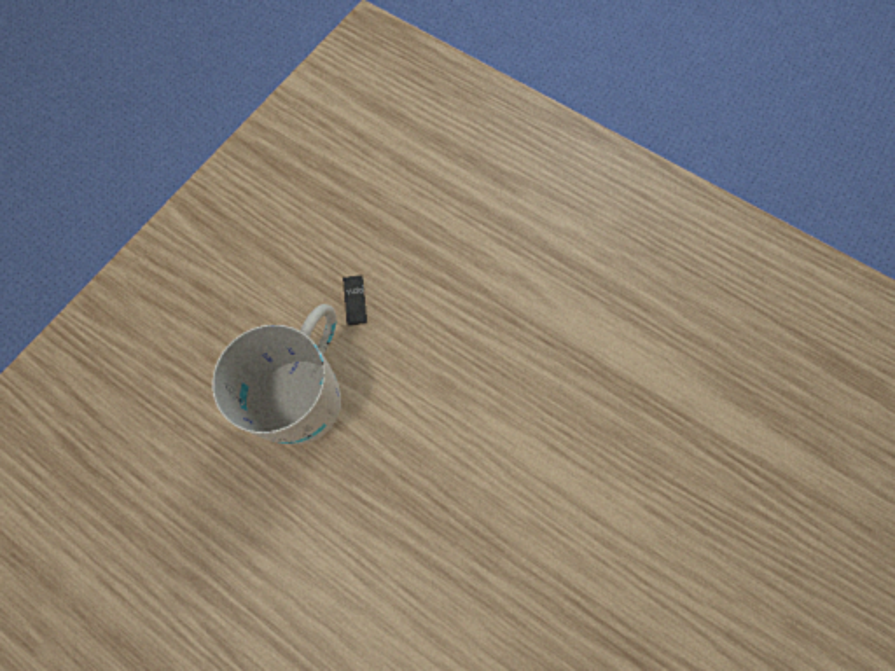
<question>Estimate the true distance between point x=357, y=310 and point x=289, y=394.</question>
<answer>11 cm</answer>
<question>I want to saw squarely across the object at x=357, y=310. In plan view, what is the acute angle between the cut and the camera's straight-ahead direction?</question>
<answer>82°</answer>
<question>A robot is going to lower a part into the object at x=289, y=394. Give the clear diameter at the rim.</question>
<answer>9 cm</answer>
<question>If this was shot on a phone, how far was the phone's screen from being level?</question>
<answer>19°</answer>
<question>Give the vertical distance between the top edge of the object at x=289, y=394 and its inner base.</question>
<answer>9 cm</answer>
